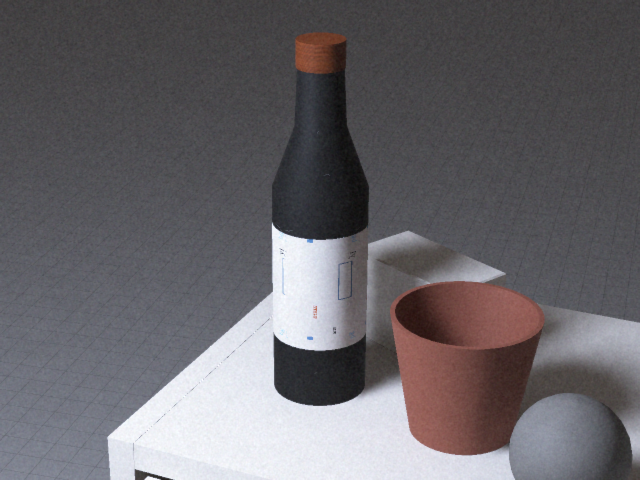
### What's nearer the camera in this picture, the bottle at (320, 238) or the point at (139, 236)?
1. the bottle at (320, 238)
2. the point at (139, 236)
1

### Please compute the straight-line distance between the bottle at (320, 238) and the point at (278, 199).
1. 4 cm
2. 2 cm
1

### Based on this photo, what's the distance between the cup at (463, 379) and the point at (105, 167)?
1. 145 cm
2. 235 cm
1

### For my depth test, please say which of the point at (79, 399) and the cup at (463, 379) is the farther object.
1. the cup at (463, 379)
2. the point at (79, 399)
2

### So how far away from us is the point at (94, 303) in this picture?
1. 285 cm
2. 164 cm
2

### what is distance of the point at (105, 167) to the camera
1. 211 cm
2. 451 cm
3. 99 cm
1

